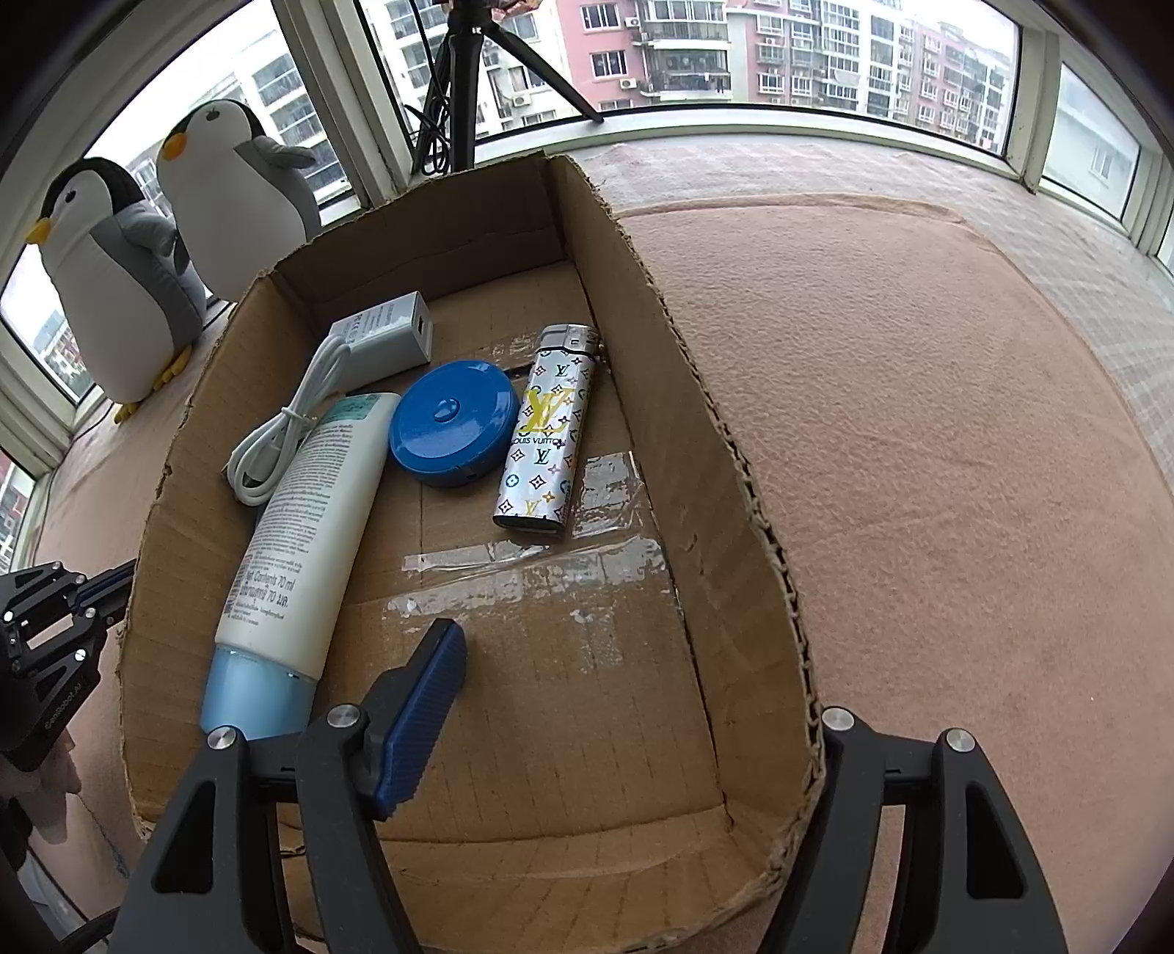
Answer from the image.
Determine the physical width of the patterned lighter seen at 540,461. (Unit: centimeters) Round it. approx. 2 cm
Of the two, the patterned lighter seen at 540,461 and the brown cardboard box seen at 625,773, which one is farther back? the patterned lighter
Give the depth of the white tube seen at 279,617 relative to the camera. (Unit: centimeters) Round it. approx. 12 cm
Between the brown cardboard box seen at 625,773 and the white tube seen at 279,617, what's the distance in centimeters? Round it. approx. 12 cm
